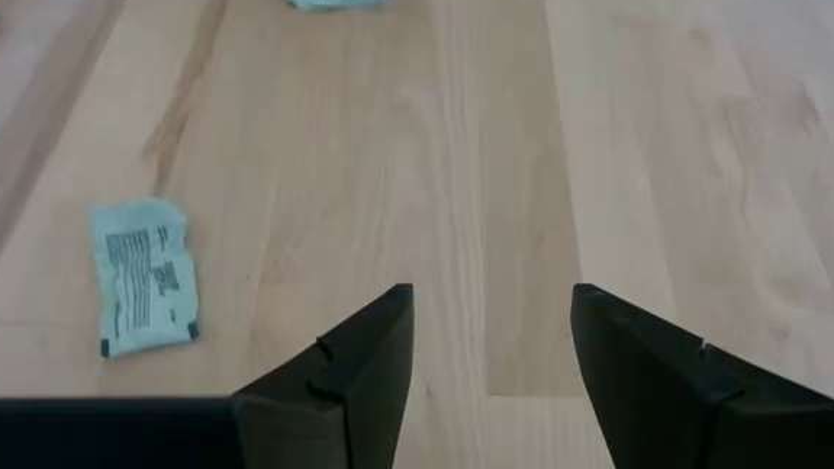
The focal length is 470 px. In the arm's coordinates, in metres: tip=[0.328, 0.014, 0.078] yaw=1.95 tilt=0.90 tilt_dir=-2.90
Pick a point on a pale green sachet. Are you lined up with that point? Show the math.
Pale green sachet: pixel (145, 267)
Going straight down, the gripper lands at: (436, 378)
Error right in the image ≈ -0.115 m
Error up in the image ≈ 0.035 m
Image right, in the arm's axes = (cos(yaw), sin(yaw)) = (cos(1.95), sin(1.95)) = (-0.370, 0.929)
Image up, in the arm's axes = (-sin(yaw), cos(yaw)) = (-0.929, -0.370)
Move = error right * image right + error up * image up = -0.115 * (-0.370, 0.929) + 0.035 * (-0.929, -0.370) = (0.010, -0.120) m
Target = tip + move = (0.328, 0.014) + (0.010, -0.120) = (0.338, -0.106) m
Distance to move = sqrt(0.010^2 + (-0.120)^2) = 0.120 m
Lined up (within 0.02 m)? 0.120 >= 0.02, so no
